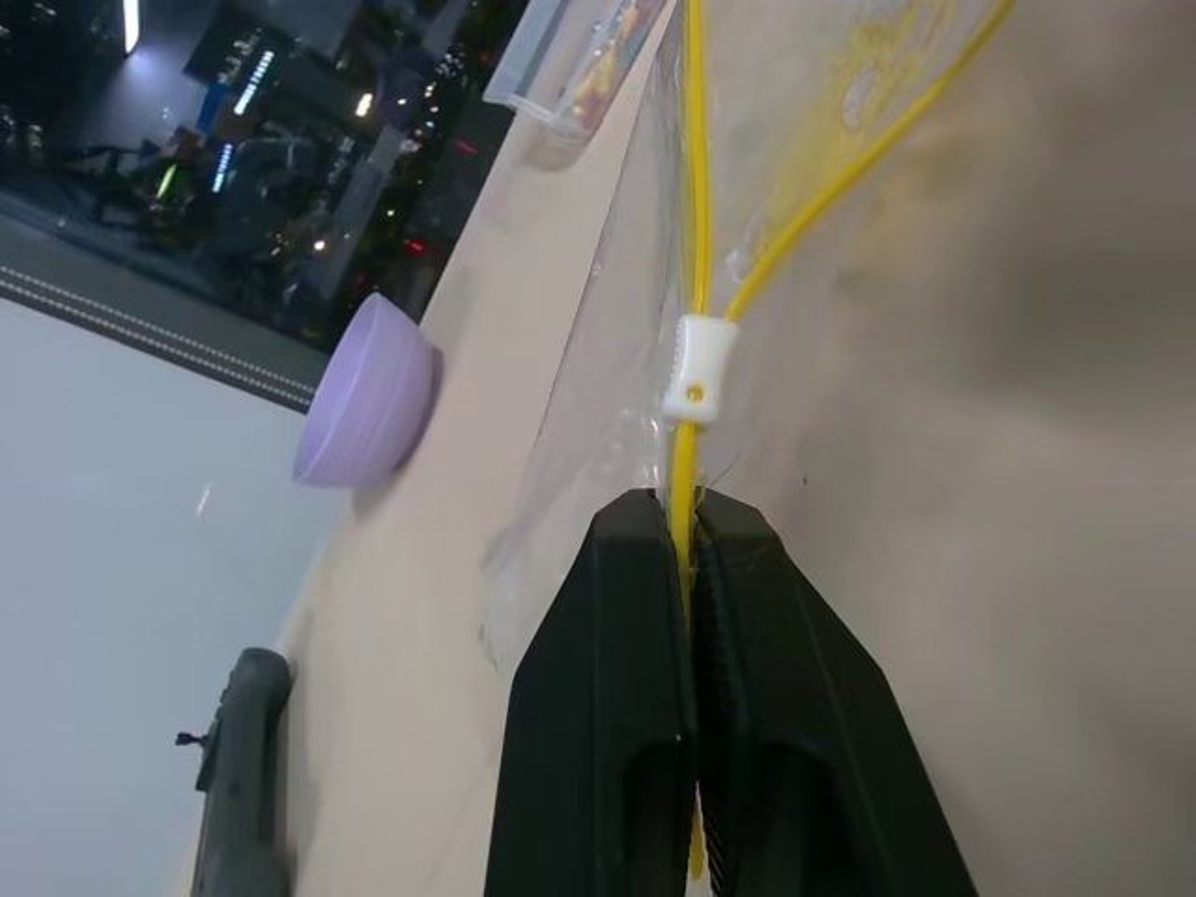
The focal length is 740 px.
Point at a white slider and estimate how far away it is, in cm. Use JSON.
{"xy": [692, 365], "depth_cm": 8.3}
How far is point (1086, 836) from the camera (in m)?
0.097
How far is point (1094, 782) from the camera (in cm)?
9.9
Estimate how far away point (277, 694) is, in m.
0.476
